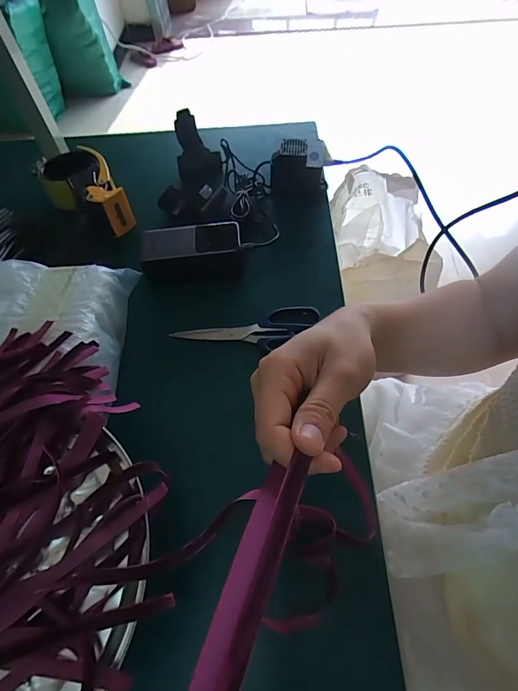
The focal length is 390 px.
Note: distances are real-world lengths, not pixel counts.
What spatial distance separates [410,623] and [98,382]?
39.4cm

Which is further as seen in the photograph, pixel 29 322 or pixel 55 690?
pixel 29 322

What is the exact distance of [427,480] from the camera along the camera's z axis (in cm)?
34.6

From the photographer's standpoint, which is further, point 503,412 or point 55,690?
point 503,412

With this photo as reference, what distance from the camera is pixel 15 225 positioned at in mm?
551

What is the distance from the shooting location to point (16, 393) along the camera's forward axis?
13.26 inches

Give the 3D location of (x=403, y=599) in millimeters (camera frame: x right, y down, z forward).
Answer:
(146, 256, 393)

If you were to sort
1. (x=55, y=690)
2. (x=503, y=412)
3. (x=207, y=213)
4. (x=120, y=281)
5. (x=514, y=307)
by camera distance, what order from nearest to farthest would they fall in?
1. (x=55, y=690)
2. (x=503, y=412)
3. (x=514, y=307)
4. (x=120, y=281)
5. (x=207, y=213)

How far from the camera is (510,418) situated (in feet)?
0.96

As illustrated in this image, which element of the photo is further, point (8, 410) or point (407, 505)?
point (407, 505)

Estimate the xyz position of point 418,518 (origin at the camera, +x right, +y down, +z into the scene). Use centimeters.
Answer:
(15.1, 16.4, 36.7)

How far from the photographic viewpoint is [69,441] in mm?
335

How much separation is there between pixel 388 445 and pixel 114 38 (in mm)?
2589

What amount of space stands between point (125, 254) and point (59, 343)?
8.22 inches

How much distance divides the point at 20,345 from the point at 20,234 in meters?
0.25

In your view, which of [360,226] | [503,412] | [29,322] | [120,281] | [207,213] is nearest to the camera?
[503,412]

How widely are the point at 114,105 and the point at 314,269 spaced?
2.26 meters

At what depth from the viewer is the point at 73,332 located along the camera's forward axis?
0.40m

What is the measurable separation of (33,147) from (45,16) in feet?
5.69

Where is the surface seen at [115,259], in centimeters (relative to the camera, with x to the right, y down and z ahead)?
(-20.7, -12.4, 55.8)

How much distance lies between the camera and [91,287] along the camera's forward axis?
1.416ft

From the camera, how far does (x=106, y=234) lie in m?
0.58

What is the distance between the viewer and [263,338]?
462 mm
